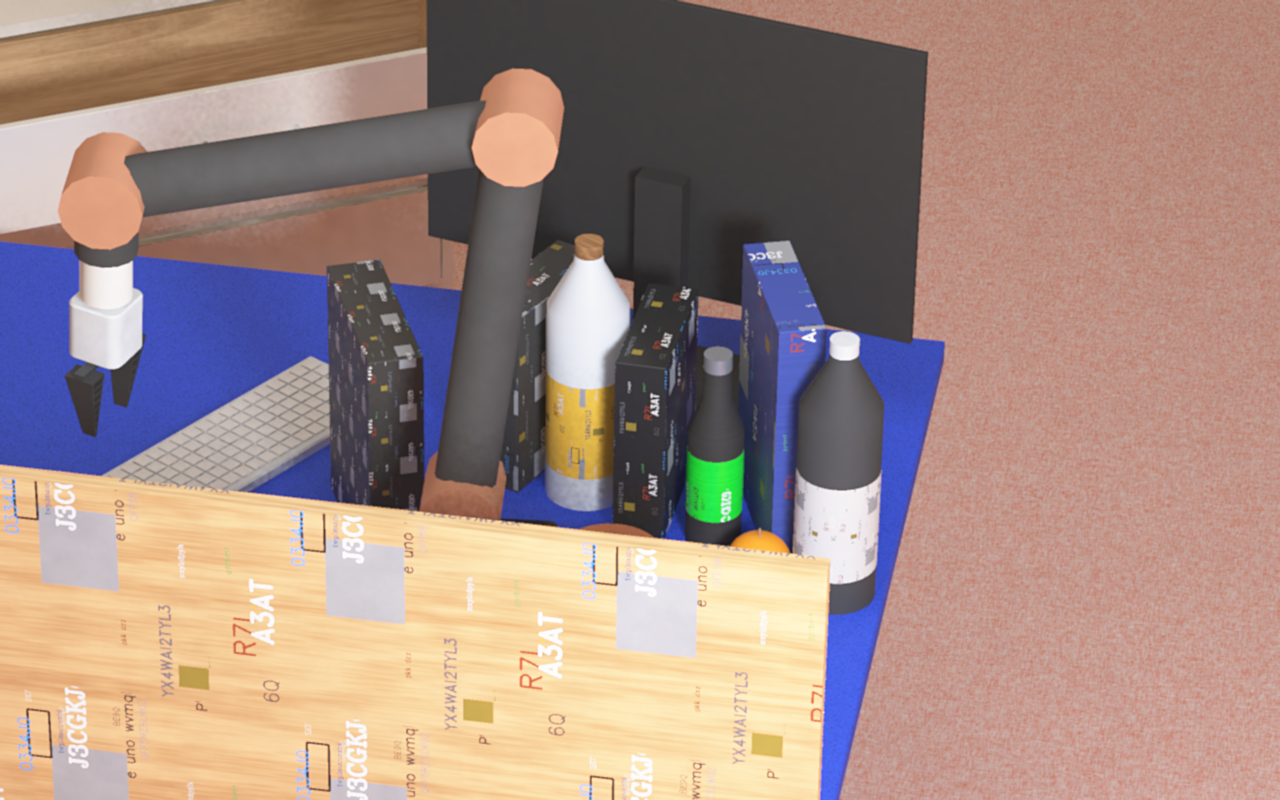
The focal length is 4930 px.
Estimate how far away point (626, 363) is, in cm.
515.3
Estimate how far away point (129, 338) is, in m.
4.88
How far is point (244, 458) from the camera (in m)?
5.36
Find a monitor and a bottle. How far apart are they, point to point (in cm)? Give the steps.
Monitor: pixel (706, 146), depth ≈ 534.4 cm
Bottle: pixel (840, 474), depth ≈ 506.1 cm
Gap in the image plane ≈ 37.6 cm
Depth gap = 534.4 - 506.1 = 28.3 cm
Distance = √(gap in the image plane² + depth gap²) = √(37.6² + 28.3²) = 47.1 cm
